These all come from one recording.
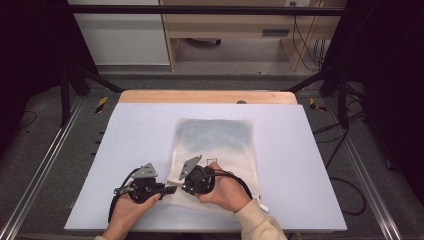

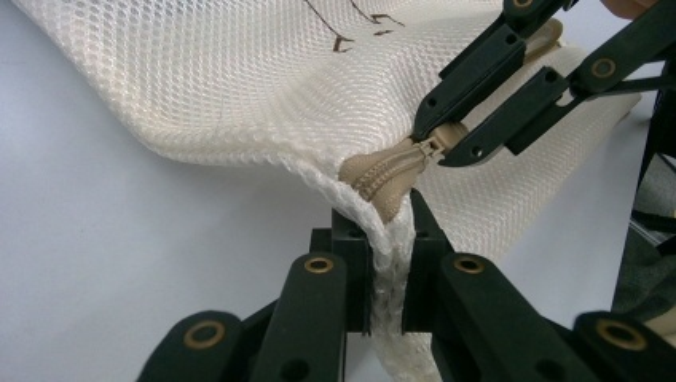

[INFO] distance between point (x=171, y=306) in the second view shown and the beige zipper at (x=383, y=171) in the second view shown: 3.1 inches
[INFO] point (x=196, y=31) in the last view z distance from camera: 5.8 inches
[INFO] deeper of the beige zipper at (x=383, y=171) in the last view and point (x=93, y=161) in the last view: point (x=93, y=161) in the last view
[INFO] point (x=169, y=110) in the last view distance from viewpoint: 5.0 inches
